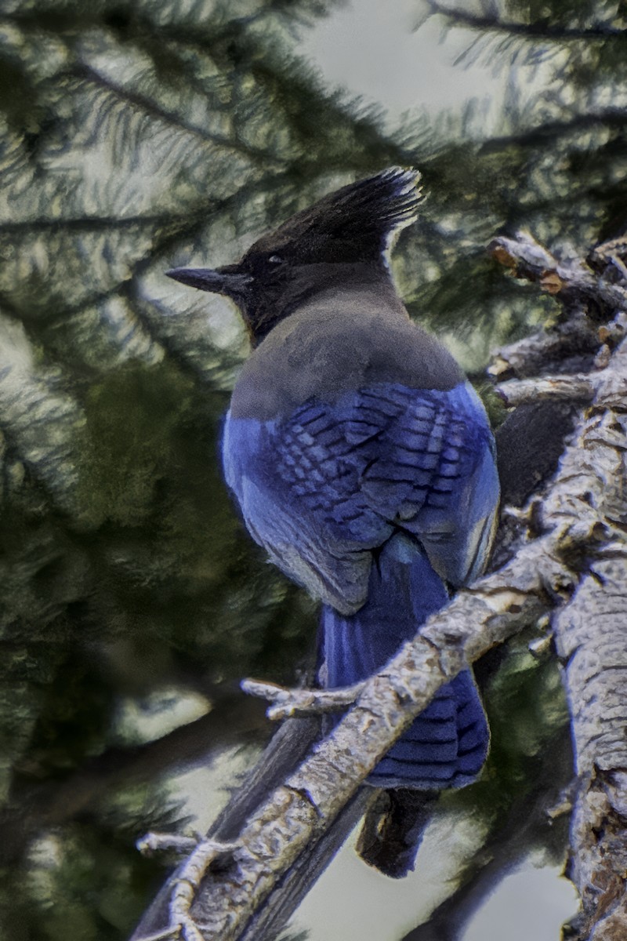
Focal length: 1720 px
The bird appears at a camera distance of seventy-two centimetres.
The 3D distance between the point at 173,416 and the bird @ 359,455 comes to fifteen centimetres.
From the lens, the point at 576,235 is about eighty-seven centimetres away.
A string stretched from the point at 126,782 to the point at 576,235 would measure thirty-five centimetres.
The point at 544,194 has a depth from the camera of eighty-seven centimetres.
The scene depth at the point at 126,782 is eighty-one centimetres.
